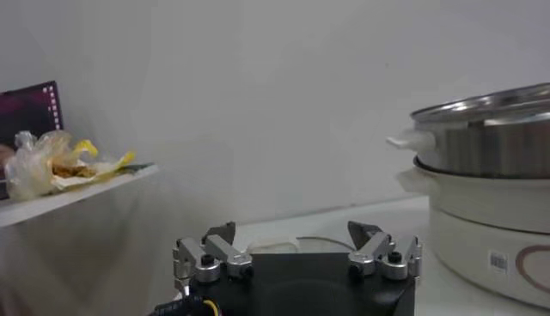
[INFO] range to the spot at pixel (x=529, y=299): 0.294 metres
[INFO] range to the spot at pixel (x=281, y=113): 0.705 metres
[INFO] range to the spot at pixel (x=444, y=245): 0.382 metres
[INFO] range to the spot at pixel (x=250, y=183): 0.751 metres
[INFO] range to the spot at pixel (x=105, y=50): 0.739 metres
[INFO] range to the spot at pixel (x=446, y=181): 0.345 metres
